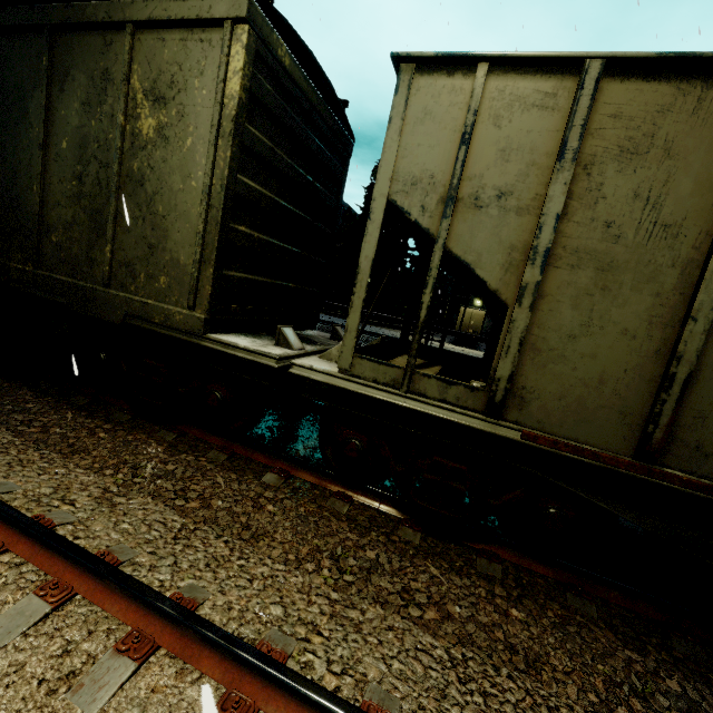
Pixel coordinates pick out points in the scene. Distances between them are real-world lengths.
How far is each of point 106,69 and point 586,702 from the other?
743 centimetres

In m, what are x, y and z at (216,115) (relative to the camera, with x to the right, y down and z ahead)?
(-1.44, -2.48, 3.67)

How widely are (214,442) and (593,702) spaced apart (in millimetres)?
4236

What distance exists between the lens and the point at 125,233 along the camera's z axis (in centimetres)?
427

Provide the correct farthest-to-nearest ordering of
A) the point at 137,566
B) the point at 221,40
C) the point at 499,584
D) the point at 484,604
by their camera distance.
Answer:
the point at 221,40 > the point at 499,584 > the point at 484,604 > the point at 137,566

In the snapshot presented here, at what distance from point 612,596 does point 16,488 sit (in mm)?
5432

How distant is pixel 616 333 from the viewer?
2.79 meters

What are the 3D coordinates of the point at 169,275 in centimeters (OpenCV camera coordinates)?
(-215, -93, 411)

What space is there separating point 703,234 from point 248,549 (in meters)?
4.34

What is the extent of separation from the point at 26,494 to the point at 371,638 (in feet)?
10.2

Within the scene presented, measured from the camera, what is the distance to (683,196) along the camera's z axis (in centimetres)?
259

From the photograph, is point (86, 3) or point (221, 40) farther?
point (86, 3)

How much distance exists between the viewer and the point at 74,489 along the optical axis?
3332 mm

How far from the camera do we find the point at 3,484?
3.12 metres

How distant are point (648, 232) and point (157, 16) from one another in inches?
204

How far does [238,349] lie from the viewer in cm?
395

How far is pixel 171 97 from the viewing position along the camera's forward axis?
12.8ft

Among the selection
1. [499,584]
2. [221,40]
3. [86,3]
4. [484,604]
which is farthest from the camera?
[86,3]

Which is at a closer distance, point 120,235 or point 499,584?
point 499,584

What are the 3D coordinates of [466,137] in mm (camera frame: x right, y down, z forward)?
(916, -1828, 2977)

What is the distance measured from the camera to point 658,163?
2.61 m

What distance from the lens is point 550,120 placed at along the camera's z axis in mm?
2807

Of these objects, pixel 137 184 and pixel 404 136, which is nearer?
pixel 404 136
